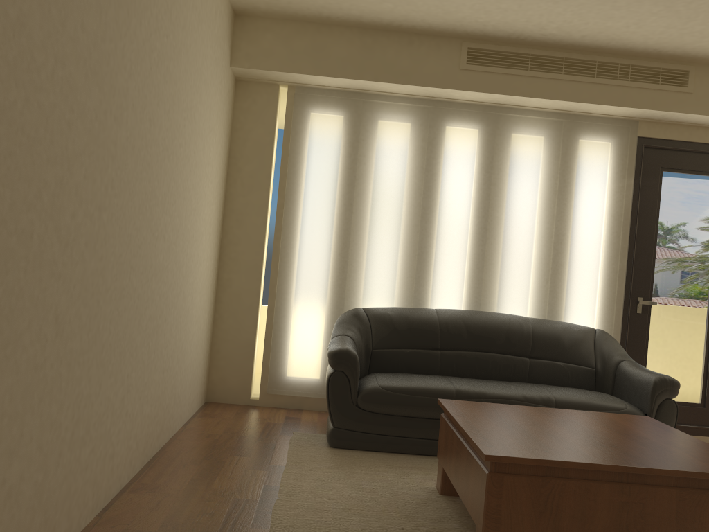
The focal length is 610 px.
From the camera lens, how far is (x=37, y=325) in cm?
193

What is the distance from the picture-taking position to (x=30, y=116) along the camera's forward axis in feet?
5.79

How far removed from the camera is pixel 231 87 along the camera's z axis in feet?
15.7

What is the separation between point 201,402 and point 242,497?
1892 mm

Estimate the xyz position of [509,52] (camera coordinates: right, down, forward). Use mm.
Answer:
(1202, -1647, 4749)

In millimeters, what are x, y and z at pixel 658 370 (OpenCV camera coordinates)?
(2534, 868, 5114)

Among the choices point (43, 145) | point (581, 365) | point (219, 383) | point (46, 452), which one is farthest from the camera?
point (219, 383)

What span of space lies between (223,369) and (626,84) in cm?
387

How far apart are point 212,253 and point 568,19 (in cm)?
303

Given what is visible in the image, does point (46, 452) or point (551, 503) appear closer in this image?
point (46, 452)

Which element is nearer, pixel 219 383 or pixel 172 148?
pixel 172 148

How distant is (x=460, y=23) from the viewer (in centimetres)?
445

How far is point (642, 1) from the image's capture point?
12.7ft

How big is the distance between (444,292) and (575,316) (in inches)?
43.3

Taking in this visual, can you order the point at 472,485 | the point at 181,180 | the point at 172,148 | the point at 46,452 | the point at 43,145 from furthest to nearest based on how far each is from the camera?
1. the point at 181,180
2. the point at 172,148
3. the point at 472,485
4. the point at 46,452
5. the point at 43,145

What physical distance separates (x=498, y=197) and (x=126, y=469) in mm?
3417

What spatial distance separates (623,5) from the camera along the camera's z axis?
13.0 feet

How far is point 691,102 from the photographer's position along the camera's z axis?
478cm

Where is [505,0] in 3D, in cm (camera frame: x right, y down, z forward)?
(99, -174, 403)

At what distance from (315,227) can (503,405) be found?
7.28ft

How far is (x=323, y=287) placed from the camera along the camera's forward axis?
4940 millimetres

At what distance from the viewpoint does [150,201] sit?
2978mm

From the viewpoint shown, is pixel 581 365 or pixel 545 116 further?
pixel 545 116
